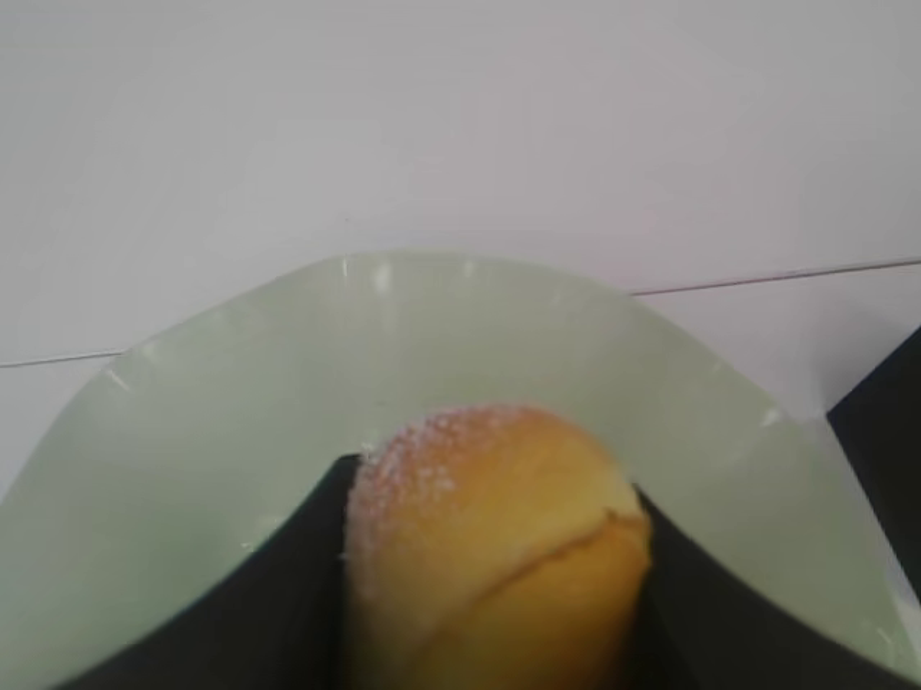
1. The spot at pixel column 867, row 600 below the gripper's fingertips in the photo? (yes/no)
Yes
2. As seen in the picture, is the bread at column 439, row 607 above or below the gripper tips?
Below
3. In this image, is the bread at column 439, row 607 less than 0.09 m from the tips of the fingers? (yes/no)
Yes
